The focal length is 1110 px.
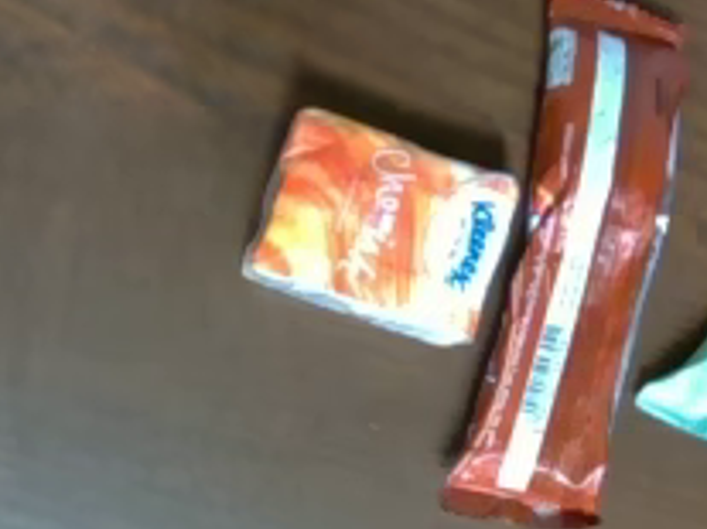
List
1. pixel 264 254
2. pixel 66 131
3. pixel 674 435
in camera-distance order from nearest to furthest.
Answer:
pixel 264 254, pixel 66 131, pixel 674 435

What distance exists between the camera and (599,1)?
37.5cm

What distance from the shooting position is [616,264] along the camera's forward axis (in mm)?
348

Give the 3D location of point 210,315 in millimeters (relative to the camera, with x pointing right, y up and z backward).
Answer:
(-46, -17, -358)

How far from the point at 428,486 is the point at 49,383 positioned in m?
0.128

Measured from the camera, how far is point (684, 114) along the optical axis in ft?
1.273

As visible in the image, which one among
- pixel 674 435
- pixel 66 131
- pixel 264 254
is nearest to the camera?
pixel 264 254

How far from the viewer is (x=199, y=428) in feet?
1.165

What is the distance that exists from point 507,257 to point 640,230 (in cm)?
4.2

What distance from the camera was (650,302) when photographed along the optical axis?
1.255ft

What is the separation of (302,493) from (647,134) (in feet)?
0.517

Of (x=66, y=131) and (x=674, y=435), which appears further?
(x=674, y=435)

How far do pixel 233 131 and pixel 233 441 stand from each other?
0.100 meters

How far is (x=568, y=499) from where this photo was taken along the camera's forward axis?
34.7 centimetres

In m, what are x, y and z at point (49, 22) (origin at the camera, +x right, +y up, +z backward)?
(-0.095, 0.075, -0.355)

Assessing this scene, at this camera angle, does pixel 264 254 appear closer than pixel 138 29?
Yes

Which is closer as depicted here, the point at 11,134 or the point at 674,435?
the point at 11,134

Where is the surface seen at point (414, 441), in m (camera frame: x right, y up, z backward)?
(0.020, -0.059, -0.366)

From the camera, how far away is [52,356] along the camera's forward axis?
1.145 feet

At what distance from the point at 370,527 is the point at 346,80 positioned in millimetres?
147

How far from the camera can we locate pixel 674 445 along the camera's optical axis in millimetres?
381

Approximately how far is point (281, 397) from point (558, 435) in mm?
89

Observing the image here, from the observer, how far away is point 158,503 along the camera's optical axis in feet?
1.153
